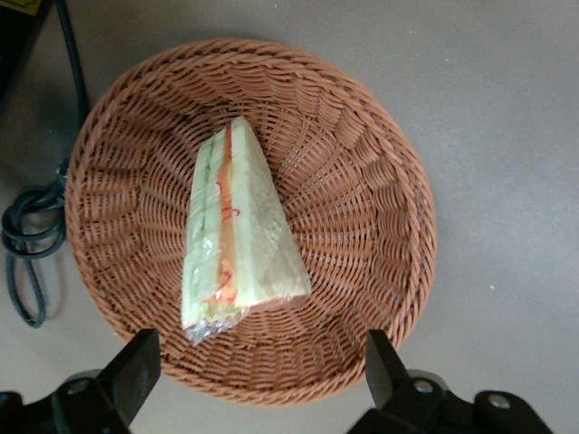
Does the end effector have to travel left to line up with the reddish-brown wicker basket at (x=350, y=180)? nope
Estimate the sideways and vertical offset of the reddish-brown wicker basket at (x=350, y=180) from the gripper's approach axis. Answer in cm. right: 5.9 centimeters and up: 6.5 centimeters
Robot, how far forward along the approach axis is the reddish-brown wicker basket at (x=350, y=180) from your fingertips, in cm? approx. 12.6 centimeters
